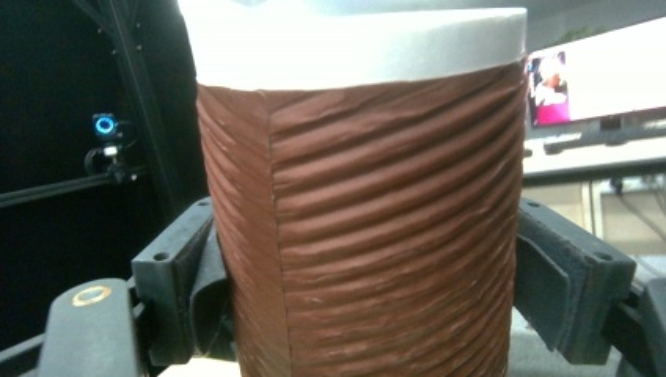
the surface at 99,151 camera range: 135.8 centimeters.
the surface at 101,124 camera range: 136.1 centimeters.
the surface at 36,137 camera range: 119.4 centimeters.
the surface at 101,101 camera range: 137.7 centimeters.
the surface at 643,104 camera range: 134.7 centimeters.
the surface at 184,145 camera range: 153.3 centimeters.
